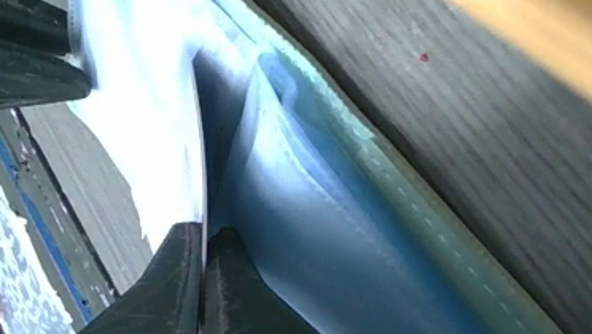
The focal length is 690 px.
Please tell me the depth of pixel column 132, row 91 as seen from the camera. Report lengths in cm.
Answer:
16.8cm
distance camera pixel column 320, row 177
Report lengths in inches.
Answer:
4.5in
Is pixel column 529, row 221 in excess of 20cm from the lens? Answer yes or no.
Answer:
No
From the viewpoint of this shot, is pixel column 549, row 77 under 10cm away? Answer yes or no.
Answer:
Yes
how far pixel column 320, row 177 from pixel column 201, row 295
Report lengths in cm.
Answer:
2.8cm
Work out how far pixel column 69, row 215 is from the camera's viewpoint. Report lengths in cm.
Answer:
30.4cm
